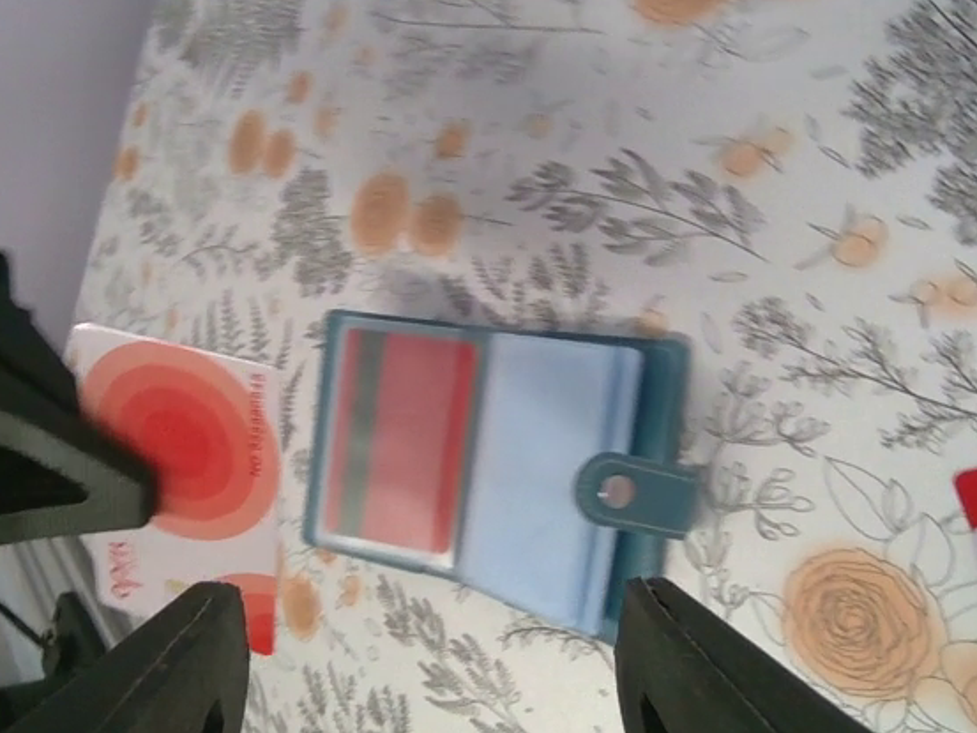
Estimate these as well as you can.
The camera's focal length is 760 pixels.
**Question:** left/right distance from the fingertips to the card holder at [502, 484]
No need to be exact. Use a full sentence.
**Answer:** Centering the tool tip on the card holder at [502, 484] calls for a sideways translation of 22 mm to the right.

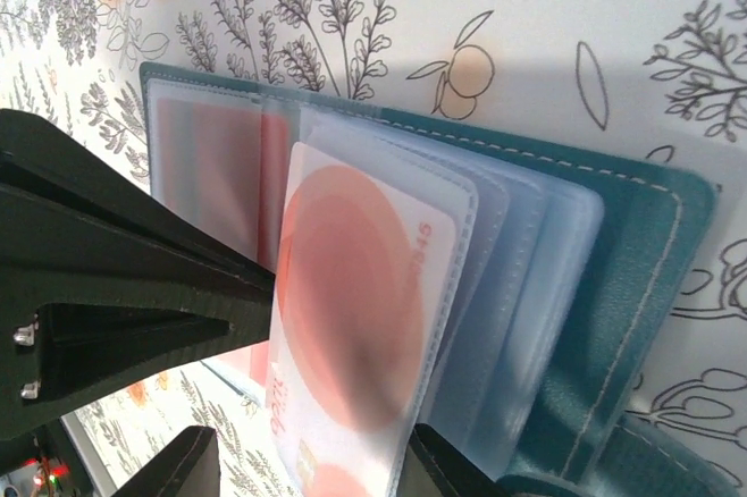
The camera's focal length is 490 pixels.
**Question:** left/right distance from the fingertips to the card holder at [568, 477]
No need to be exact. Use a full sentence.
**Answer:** Centering the tool tip on the card holder at [568, 477] calls for a sideways translation of 46 mm to the right.

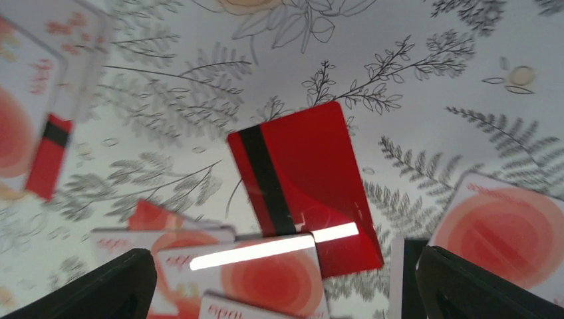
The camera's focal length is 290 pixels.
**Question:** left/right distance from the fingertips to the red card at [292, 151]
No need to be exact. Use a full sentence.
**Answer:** Centering the tool tip on the red card at [292, 151] calls for a sideways translation of 1 mm to the right.

